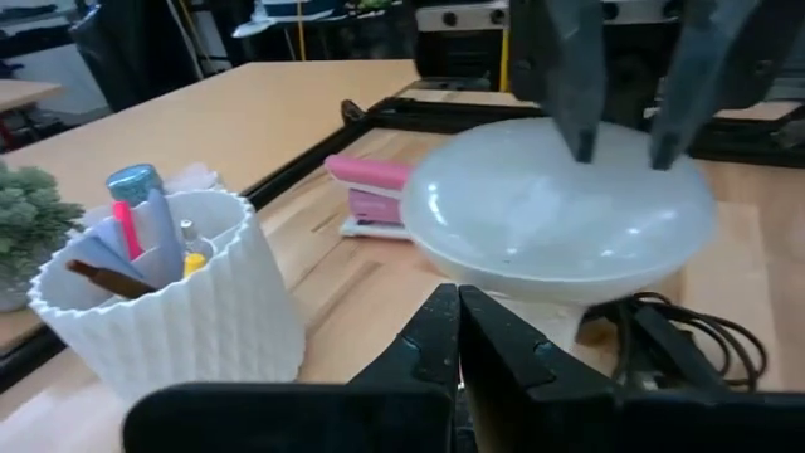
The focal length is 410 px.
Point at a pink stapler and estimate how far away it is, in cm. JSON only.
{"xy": [372, 178], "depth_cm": 36.8}
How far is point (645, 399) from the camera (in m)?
0.033
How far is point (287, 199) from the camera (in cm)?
50.9
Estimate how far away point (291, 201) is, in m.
0.501
